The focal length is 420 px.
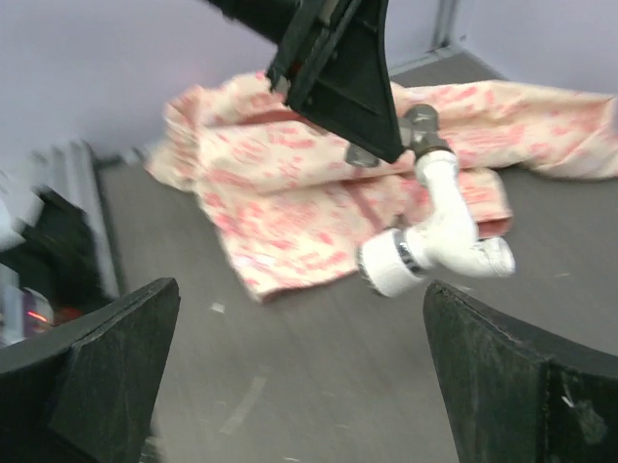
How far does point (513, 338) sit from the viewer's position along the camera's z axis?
9.0 centimetres

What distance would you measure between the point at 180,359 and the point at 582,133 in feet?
1.987

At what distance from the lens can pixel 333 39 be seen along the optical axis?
0.760ft

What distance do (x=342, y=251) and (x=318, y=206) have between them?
0.083m

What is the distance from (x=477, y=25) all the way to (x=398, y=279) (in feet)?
2.445

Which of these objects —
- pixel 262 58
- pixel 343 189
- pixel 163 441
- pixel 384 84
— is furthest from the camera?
pixel 262 58

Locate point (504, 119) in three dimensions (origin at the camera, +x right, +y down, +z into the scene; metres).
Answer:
(0.293, -0.168, 0.635)

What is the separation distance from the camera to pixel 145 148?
74.3cm

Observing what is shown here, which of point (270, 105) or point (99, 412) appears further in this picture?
point (270, 105)

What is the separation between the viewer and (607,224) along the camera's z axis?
1.790 feet

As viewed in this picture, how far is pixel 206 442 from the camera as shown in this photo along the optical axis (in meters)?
0.413

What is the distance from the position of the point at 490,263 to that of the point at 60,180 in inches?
26.50

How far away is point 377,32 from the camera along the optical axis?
0.772 feet

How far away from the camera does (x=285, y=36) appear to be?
0.232 meters

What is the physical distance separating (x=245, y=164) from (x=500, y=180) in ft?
1.179

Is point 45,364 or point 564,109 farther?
point 564,109

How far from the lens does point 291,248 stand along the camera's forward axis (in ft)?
1.790

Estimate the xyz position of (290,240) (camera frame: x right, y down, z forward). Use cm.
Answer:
(-2.4, 1.2, 55.6)

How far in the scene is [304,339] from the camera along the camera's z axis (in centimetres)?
47.6

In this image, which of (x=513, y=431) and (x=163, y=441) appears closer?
(x=513, y=431)

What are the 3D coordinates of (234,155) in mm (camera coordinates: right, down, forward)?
(-100, -101, 564)

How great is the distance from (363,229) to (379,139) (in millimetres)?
291

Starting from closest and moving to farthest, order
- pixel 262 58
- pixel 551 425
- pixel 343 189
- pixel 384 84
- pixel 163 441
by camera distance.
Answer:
pixel 551 425 < pixel 384 84 < pixel 163 441 < pixel 343 189 < pixel 262 58
